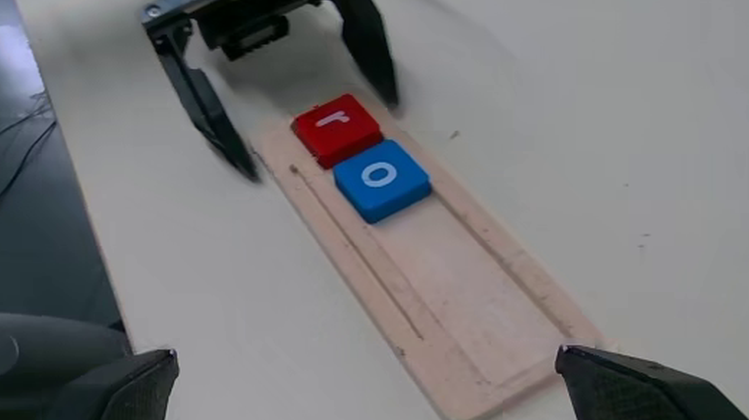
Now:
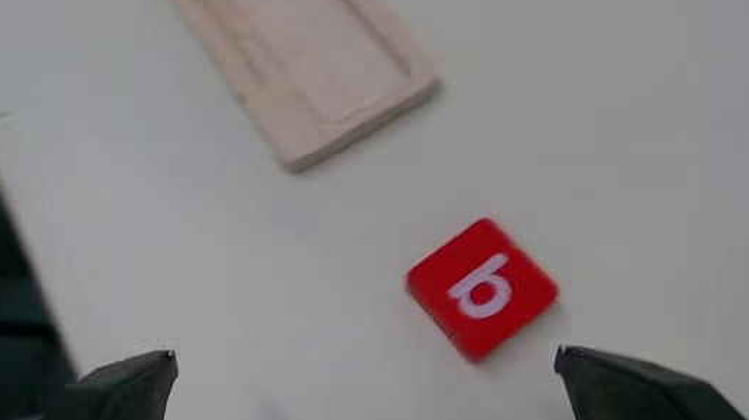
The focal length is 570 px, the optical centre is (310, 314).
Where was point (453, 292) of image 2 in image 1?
out of view
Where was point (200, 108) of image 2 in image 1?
[360, 359]
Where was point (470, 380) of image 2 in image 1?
out of view
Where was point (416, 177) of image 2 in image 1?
out of view
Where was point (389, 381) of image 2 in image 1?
out of view
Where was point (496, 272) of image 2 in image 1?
out of view
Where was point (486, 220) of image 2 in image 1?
out of view
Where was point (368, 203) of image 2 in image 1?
out of view
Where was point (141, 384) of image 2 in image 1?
on the gripper
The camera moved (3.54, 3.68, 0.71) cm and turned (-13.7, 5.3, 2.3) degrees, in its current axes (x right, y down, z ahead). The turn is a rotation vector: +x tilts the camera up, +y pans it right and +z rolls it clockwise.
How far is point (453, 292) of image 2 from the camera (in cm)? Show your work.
In image 1: out of view, so can't triangulate
Estimated depth ~ 15.8 cm
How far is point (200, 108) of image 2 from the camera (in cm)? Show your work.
In image 1: (360, 359)
Lens distortion: small
Without the rotation = (360, 359) rotated by (13.7, -5.3, -2.3) degrees = (306, 221)
Parallax in y = 221 - 108 = 113 px
Pixels from centre = 221 - 314 = -93 px
Depth = (focal length * move down - pixels from centre * move ahead) / parallax = (570 * 3.68 - (-93) * 0.71) / 113 = (2097.6 - (-66.03)) / 113 = 2163.63 / 113 = 19.1 cm
